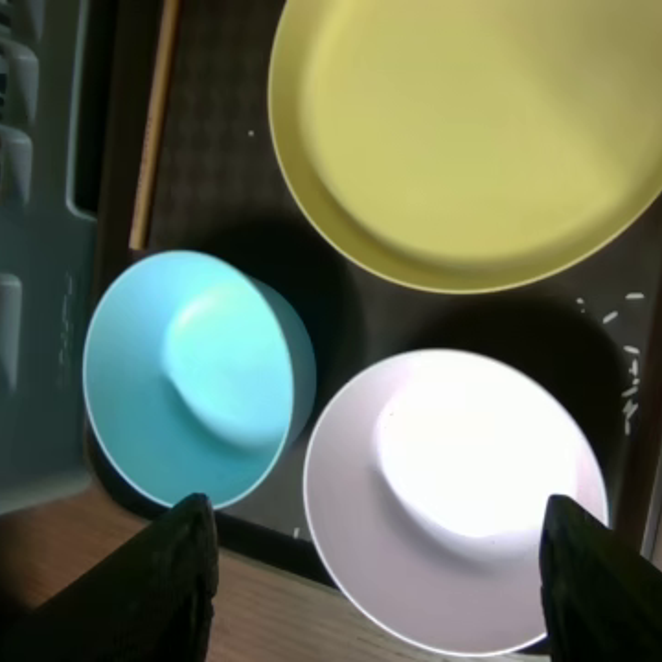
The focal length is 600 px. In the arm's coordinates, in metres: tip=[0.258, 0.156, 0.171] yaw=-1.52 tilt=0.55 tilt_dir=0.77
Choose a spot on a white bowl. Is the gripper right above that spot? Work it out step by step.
White bowl: pixel (447, 447)
Where the gripper would land: (521, 403)
Gap right in the image: about -0.034 m
Gap up in the image: about -0.024 m
Image right, in the arm's axes = (cos(yaw), sin(yaw)) = (cos(-1.52), sin(-1.52)) = (0.051, -0.999)
Image up, in the arm's axes = (-sin(yaw), cos(yaw)) = (0.999, 0.051)
Move = gap right * image right + gap up * image up = -0.034 * (0.051, -0.999) + (-0.024) * (0.999, 0.051) = (-0.026, 0.033) m
New position = tip + move = (0.258, 0.156) + (-0.026, 0.033) = (0.232, 0.189) m
Length of the move = sqrt((-0.026)^2 + 0.033^2) = 0.042 m
Lined up (within 0.02 m)? 0.042 >= 0.02, so no
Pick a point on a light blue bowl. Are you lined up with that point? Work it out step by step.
Light blue bowl: pixel (199, 359)
Where the gripper would land: (521, 403)
Gap right in the image: about -0.174 m
Gap up in the image: about 0.011 m
Image right, in the arm's axes = (cos(yaw), sin(yaw)) = (cos(-1.52), sin(-1.52)) = (0.051, -0.999)
Image up, in the arm's axes = (-sin(yaw), cos(yaw)) = (0.999, 0.051)
Move = gap right * image right + gap up * image up = -0.174 * (0.051, -0.999) + 0.011 * (0.999, 0.051) = (0.002, 0.174) m
New position = tip + move = (0.258, 0.156) + (0.002, 0.174) = (0.260, 0.330) m
Length of the move = sqrt(0.002^2 + 0.174^2) = 0.174 m
Lined up (within 0.02 m)? 0.174 >= 0.02, so no
